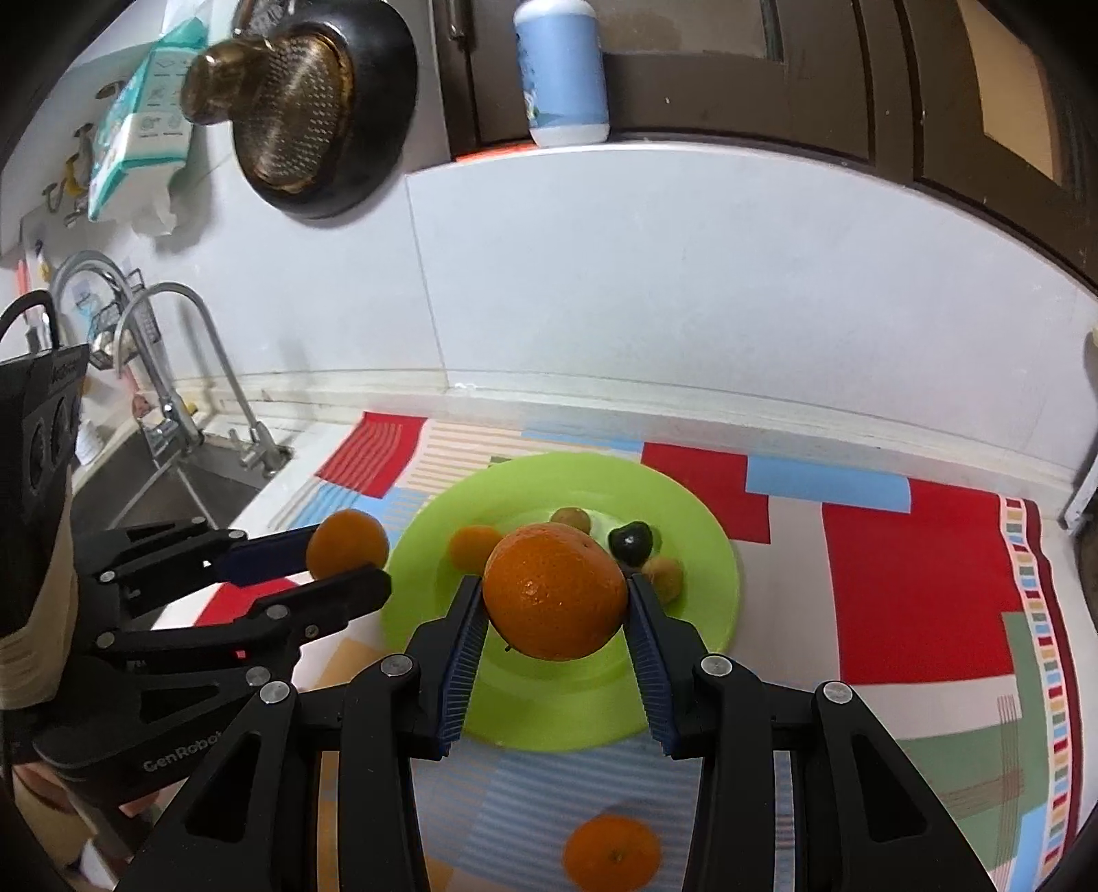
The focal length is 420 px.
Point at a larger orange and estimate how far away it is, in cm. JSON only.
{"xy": [554, 601], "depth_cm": 10.2}
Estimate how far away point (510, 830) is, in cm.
15.0
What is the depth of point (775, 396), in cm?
29.9
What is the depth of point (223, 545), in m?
0.129
